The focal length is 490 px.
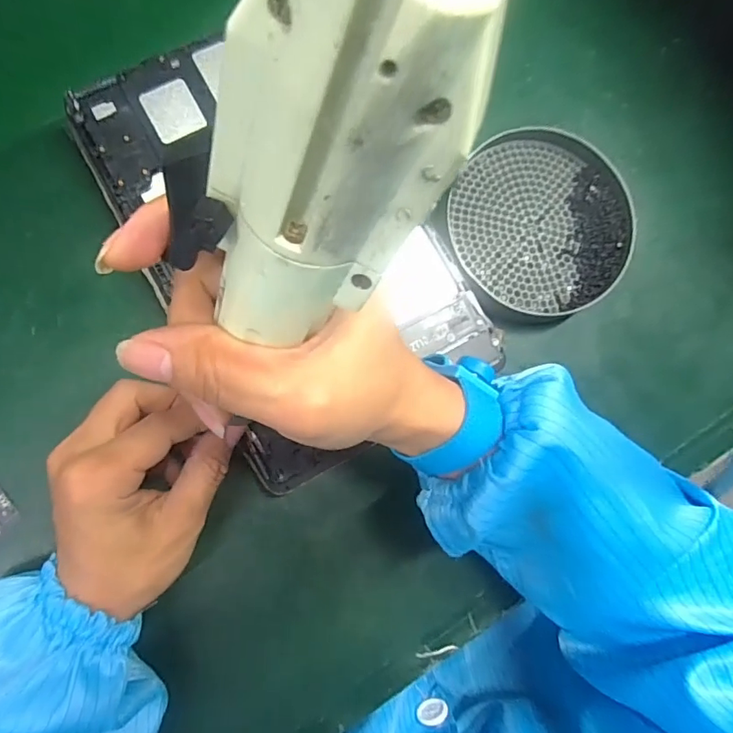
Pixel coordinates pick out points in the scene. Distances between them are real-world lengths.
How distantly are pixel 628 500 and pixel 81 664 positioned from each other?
23.3 cm

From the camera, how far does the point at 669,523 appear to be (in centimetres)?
22.0

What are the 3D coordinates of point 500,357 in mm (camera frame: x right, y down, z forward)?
(71, -2, 294)

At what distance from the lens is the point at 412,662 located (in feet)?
0.912

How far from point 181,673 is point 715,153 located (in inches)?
17.84

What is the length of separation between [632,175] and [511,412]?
243mm

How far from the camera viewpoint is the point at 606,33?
1.254 ft

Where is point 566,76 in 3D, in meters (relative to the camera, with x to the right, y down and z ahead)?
(0.127, -0.189, 0.374)

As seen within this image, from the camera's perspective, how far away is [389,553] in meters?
0.286

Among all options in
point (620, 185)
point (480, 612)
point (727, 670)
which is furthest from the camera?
point (620, 185)

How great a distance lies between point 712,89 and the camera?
14.35 inches

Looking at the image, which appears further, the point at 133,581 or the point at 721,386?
the point at 721,386

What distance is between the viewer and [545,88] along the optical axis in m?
0.368

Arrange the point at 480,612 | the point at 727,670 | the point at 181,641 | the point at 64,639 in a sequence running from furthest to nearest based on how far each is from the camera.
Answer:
the point at 480,612, the point at 181,641, the point at 727,670, the point at 64,639

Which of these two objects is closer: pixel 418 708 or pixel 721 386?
pixel 418 708

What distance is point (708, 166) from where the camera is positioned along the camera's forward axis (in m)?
0.369

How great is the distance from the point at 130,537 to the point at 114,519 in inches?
0.44

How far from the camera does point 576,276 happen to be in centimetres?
33.5

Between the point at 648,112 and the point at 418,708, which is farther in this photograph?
the point at 648,112

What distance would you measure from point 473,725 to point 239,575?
0.561 feet

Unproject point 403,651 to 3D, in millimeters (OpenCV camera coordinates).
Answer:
(20, 165, 277)

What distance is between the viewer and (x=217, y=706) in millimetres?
249

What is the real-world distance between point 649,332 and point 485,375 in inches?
7.23
